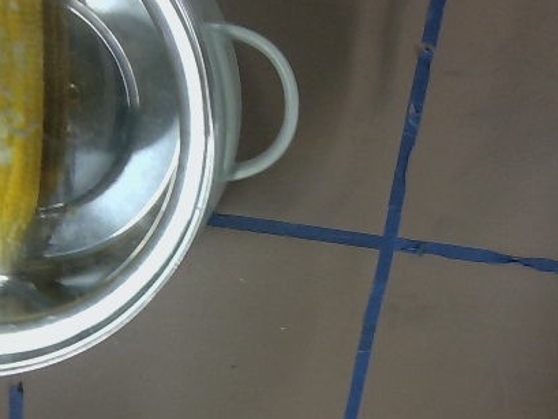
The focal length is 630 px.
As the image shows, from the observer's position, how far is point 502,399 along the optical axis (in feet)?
1.53

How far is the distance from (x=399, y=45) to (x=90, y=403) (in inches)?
13.03

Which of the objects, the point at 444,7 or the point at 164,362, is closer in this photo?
the point at 444,7

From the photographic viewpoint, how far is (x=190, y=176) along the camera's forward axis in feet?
0.97

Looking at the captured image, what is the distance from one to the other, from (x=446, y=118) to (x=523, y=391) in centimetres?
21.6

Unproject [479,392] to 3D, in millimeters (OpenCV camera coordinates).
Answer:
(150, 137, 465)

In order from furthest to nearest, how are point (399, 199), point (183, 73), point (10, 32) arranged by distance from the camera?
point (399, 199) → point (10, 32) → point (183, 73)

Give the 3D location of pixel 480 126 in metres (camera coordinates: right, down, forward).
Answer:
(0.134, -0.055, 0.417)

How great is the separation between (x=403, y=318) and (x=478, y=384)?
80 mm

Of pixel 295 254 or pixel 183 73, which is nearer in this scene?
pixel 183 73

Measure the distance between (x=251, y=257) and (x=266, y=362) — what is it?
0.08m

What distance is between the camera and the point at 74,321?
0.31 meters

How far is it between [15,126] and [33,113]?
1.2 centimetres

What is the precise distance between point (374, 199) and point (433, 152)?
0.05 metres

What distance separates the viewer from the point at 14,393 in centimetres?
46.2

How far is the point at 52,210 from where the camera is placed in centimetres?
36.9

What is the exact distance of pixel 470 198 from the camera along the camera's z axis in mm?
429

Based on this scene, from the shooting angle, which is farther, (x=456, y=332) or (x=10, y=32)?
(x=456, y=332)

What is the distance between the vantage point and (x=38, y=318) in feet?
1.03

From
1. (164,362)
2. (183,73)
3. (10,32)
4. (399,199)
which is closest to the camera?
(183,73)

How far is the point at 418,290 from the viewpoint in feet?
1.46

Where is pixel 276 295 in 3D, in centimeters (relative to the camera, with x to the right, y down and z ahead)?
(-0.2, 6.1, 44.5)

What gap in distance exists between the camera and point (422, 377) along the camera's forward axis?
0.46 metres
